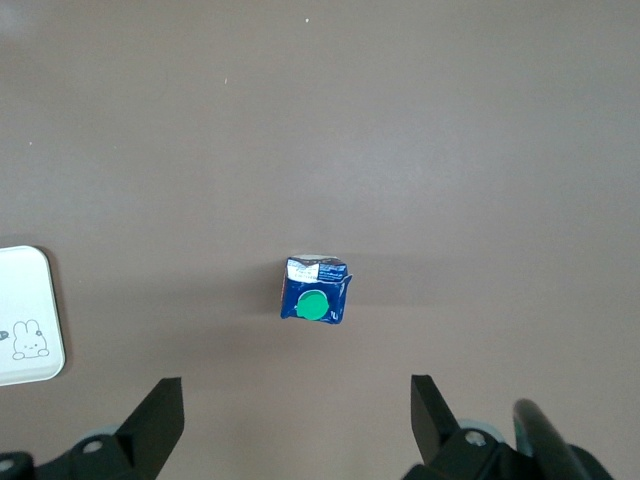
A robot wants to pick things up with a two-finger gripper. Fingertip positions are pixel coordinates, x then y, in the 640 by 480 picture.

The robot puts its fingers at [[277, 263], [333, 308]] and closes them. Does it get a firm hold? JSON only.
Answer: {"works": false, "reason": "slips"}

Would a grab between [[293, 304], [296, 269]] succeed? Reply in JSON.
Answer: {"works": false, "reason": "too_narrow"}

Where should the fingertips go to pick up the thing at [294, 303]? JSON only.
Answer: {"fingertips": [[278, 284], [355, 294]]}

